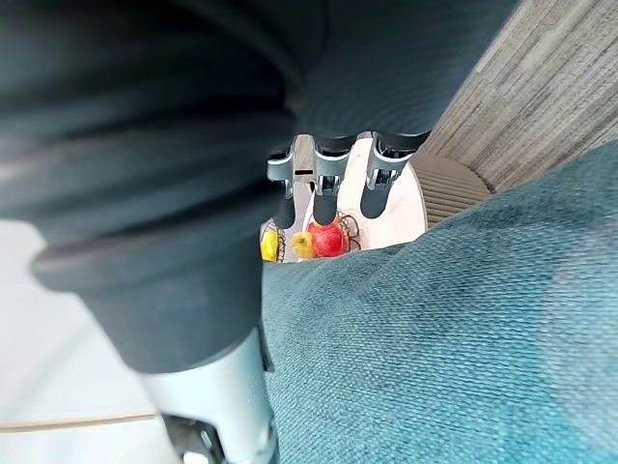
### Camera-to-surface at 206,126 range?
1.8 inches

### Camera-to-surface at 69,49 range?
1.4 inches

### Camera-to-surface at 526,110 range?
25.7 inches

### Camera-to-surface at 201,427 range?
2.9 inches

### Camera-to-surface at 407,111 range?
3.0 inches

### Camera-to-surface at 551,366 range?
4.5 inches

### Can you tell how far the surface at 201,378 is from the camera?
2.7 inches

